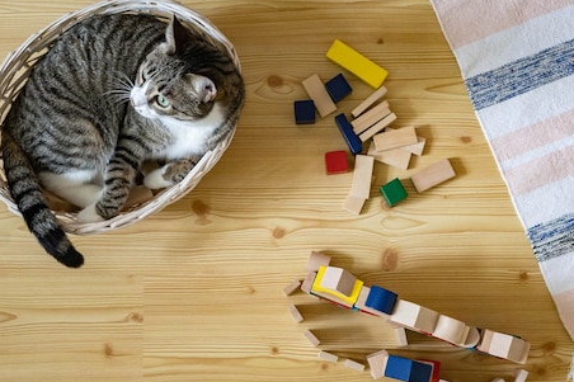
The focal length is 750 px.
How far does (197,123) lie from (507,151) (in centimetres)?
62

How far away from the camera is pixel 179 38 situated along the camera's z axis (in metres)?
1.28

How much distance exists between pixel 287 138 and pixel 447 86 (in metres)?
0.34

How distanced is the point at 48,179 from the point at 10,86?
19cm

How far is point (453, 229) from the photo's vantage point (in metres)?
1.46

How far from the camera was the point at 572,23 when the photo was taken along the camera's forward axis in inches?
59.3

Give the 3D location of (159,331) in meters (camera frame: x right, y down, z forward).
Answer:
(-0.25, 0.27, 1.46)

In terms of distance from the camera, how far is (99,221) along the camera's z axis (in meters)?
1.34

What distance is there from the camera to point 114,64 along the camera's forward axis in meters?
1.35

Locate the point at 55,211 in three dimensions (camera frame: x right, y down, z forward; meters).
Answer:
(-0.42, 0.04, 1.37)

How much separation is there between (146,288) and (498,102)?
0.79 m

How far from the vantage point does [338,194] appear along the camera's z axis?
1475 millimetres

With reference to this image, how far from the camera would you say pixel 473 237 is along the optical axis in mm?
1460

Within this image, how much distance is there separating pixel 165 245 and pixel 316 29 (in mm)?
534

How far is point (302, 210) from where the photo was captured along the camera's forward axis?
147cm

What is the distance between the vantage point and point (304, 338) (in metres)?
1.44

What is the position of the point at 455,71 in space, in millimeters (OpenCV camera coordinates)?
(342, -243, 1514)

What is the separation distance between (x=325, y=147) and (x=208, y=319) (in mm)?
409
